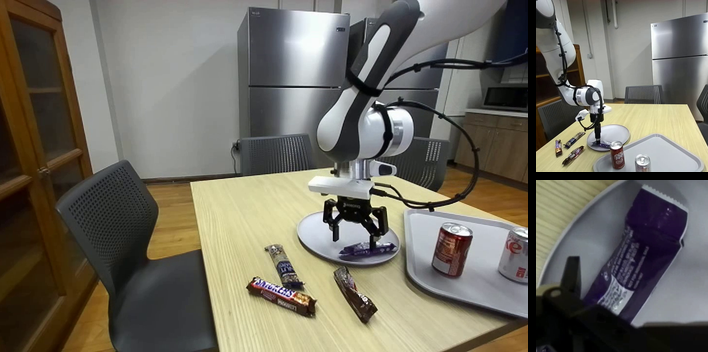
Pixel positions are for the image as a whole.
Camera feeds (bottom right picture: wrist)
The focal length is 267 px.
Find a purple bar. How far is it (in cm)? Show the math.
Location: (638, 260)
Edge pixels: (618, 245), (666, 269)
Size in the image = sqrt((666 - 618)**2 + (269 - 245)**2) = 54 px
Actual size ~ 3.3 cm
Distance from the camera = focal length * actual size / size in the image = 267 * 3.3 / 54 = 16.3 cm
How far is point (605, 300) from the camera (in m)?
0.168
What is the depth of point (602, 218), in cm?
17.5
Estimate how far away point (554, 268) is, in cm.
18.6
